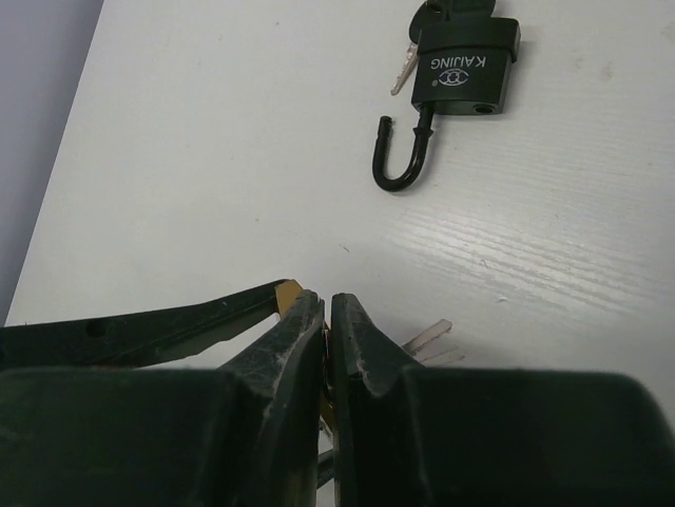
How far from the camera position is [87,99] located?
0.552 meters

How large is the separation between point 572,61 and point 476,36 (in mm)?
55

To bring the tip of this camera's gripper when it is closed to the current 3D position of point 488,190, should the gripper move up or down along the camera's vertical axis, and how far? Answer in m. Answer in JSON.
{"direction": "up", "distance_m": 0.054}

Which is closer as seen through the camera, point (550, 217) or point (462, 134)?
point (550, 217)

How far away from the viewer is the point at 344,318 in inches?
4.37

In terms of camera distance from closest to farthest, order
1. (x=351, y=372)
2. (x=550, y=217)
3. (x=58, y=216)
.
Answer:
1. (x=351, y=372)
2. (x=550, y=217)
3. (x=58, y=216)

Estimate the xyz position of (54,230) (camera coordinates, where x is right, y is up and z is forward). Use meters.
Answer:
(-0.372, 0.026, 0.543)

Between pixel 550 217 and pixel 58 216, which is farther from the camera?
pixel 58 216

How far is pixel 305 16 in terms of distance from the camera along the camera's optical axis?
34.9cm

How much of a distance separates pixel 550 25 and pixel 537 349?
184 mm

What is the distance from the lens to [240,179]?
36.0cm

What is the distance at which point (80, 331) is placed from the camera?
0.151 m

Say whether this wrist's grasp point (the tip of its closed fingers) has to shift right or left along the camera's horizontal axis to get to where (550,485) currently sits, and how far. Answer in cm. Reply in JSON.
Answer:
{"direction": "right", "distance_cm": 1.7}

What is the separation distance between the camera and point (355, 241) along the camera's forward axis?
286 millimetres

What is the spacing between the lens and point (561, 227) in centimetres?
21.8

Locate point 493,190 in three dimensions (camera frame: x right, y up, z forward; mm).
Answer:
(92, 35, 241)

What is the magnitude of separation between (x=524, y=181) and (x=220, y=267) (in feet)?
0.803

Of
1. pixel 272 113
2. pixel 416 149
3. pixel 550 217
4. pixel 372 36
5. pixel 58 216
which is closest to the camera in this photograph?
pixel 550 217

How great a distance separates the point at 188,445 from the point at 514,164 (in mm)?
245

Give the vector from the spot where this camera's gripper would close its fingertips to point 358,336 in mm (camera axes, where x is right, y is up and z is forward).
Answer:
(8, -2, -51)

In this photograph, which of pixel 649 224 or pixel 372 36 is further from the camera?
pixel 372 36

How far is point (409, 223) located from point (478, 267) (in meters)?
0.052

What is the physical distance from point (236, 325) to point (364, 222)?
13.2 centimetres

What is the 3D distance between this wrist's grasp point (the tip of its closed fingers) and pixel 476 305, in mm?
121

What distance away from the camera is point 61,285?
0.506 metres

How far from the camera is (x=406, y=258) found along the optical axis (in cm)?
26.4

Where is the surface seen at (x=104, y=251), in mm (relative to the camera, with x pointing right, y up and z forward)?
(-259, -2, 463)
